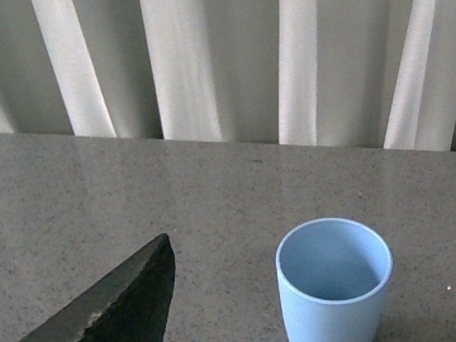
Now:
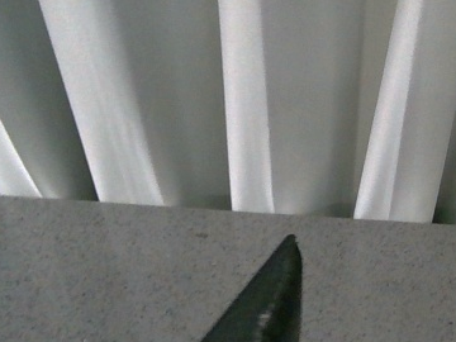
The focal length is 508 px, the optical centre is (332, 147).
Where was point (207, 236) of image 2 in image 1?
[261, 162]
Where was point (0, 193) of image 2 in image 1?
[79, 133]
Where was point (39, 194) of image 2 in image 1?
[114, 132]
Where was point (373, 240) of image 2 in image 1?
[401, 163]
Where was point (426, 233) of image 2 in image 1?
[446, 158]
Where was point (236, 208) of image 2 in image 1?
[283, 139]
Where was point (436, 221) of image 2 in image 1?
[454, 147]
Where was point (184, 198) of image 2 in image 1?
[238, 135]
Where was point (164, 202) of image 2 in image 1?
[221, 136]
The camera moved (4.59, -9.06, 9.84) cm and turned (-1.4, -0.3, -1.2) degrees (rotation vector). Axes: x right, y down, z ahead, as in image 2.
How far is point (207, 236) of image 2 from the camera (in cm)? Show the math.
Match in image 1: (261, 162)
Lens distortion: small
With the camera's turn undone = (261, 162) rotated by (1.4, 0.3, 1.2) degrees = (264, 148)
Parallax in y = 148 - 236 = -88 px
Pixels from centre = 148 - 147 = 1 px
Depth = (focal length * move down - pixels from centre * move ahead) / parallax = (508 * (-9.06) - 1 * 9.84) / (-88) = (-4602.48 - 9.84) / (-88) = -4612.32 / (-88) = 52.4 cm
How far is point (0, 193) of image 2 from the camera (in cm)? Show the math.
Match in image 1: (79, 133)
Lens distortion: small
With the camera's turn undone = (79, 133) rotated by (1.4, 0.3, 1.2) degrees = (83, 115)
Parallax in x = 83 - 0 = 83 px
Pixels from centre = 83 - 332 = -249 px
Depth = (focal length * move right - pixels from centre * move ahead) / parallax = (508 * 4.59 - (-249) * 9.84) / 83 = (2331.72 - (-2450.16)) / 83 = 4781.88 / 83 = 57.6 cm
